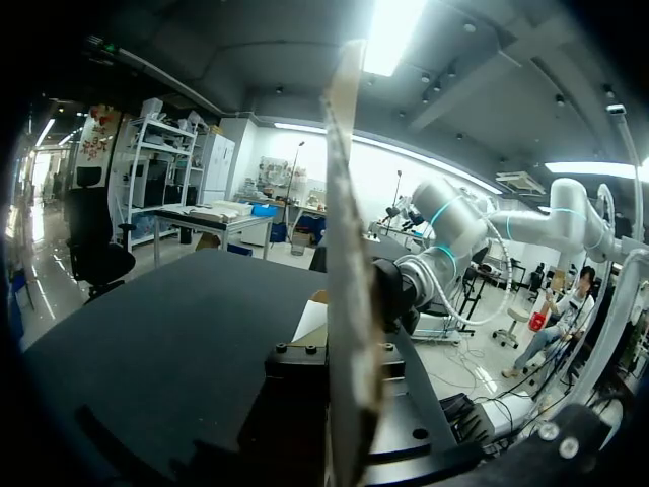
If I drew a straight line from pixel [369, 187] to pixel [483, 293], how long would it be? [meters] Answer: 3.28 meters.
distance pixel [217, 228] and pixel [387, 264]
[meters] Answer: 1.24 meters.
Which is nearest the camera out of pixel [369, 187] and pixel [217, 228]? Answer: Pixel [217, 228].
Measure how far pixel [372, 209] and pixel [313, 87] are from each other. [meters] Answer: 2.90 meters.
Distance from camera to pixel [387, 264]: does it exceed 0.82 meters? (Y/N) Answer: N.
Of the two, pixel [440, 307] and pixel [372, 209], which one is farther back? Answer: Pixel [372, 209].
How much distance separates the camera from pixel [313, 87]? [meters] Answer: 3.30 meters.
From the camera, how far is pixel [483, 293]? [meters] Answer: 3.41 meters.
